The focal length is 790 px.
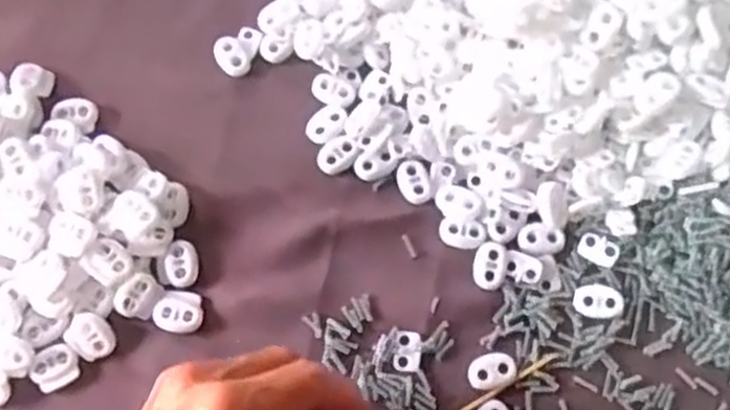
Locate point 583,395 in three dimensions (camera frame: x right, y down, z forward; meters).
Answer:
(0.102, 0.089, 0.366)

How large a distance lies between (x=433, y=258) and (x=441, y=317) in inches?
1.13

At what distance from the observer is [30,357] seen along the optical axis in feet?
1.177

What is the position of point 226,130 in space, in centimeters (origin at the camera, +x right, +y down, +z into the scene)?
(-7.0, -3.8, 39.7)

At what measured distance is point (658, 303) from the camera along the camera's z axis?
14.81 inches

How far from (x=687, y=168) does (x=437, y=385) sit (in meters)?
0.157

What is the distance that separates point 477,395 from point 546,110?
0.457 feet

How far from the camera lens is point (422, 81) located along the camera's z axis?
1.289 ft

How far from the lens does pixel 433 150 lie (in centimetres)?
38.9

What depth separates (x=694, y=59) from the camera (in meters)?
0.365

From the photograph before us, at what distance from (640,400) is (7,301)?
0.971ft

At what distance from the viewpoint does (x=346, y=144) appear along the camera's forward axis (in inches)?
15.36

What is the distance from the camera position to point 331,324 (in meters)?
0.371

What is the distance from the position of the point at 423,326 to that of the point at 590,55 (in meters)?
0.150

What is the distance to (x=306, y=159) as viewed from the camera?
0.391m

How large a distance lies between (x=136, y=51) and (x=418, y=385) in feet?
0.729

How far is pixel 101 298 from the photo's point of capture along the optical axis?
1.214ft

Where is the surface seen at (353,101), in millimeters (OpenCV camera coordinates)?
(-6, -52, 397)

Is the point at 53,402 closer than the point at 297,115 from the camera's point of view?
Yes
